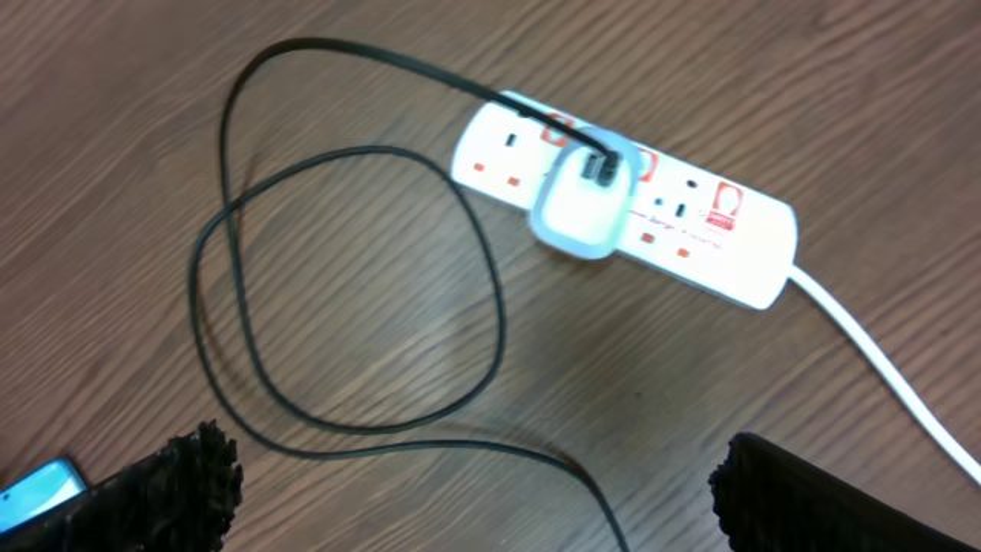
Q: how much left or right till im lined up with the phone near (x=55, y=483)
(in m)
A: left: 0.286 meters
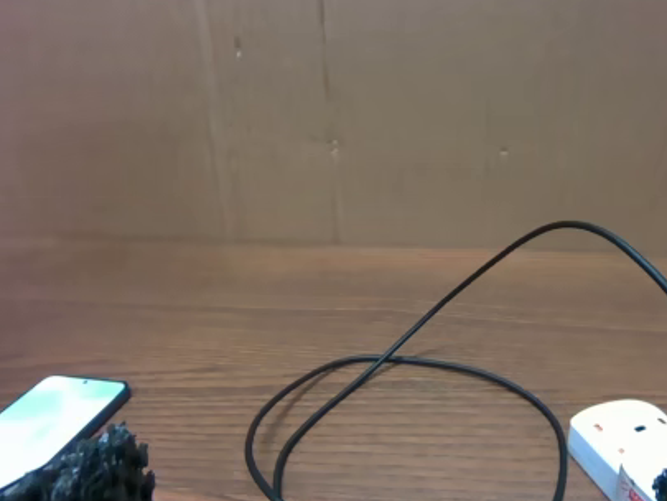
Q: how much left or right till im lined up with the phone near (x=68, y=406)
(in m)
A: left: 0.248 meters
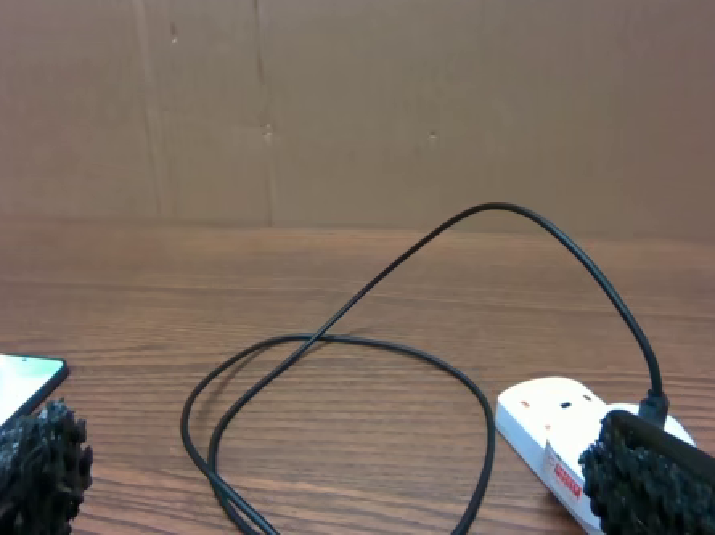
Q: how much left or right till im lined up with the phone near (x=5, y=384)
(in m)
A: left: 0.249 meters
